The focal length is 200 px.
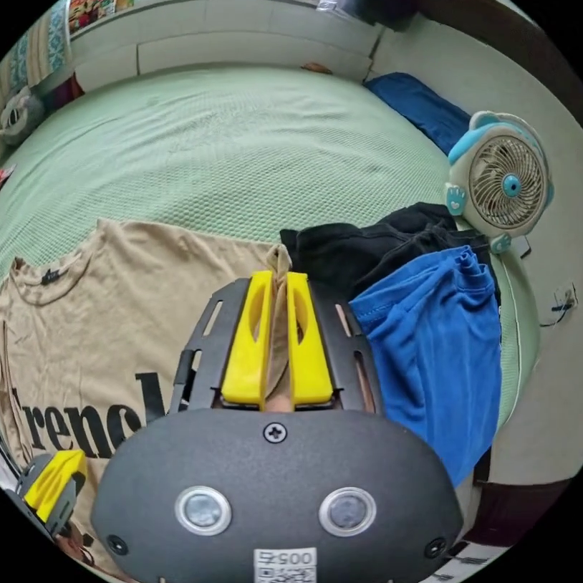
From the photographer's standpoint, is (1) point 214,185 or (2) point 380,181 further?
(2) point 380,181

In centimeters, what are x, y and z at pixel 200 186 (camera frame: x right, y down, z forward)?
(-12.5, -14.3, 23.5)

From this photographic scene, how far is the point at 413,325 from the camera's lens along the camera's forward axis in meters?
0.116

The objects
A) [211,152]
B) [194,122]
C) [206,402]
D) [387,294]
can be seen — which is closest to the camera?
[206,402]

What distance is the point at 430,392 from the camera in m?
0.118

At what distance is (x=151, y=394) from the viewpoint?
0.152 meters

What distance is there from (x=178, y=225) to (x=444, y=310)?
11.77 inches

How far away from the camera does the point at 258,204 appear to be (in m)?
0.243

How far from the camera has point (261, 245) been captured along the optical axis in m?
0.223

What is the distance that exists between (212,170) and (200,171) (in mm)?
19

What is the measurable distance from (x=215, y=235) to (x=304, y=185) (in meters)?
0.151

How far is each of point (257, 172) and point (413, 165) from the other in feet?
1.379

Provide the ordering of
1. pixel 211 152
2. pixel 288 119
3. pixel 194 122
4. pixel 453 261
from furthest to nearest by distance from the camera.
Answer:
pixel 288 119
pixel 194 122
pixel 211 152
pixel 453 261

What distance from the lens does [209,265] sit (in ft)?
0.659

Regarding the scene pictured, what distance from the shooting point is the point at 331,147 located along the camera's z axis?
1.104ft

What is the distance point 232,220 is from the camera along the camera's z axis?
228 millimetres

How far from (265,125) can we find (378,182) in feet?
0.864

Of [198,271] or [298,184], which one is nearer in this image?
[198,271]

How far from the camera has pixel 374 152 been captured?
0.371 m

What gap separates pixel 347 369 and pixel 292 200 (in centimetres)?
24.1

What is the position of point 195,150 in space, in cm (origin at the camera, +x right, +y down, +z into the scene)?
(-16.2, -23.7, 26.6)

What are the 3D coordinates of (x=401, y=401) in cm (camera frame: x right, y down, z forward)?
(7.5, 7.5, 11.4)
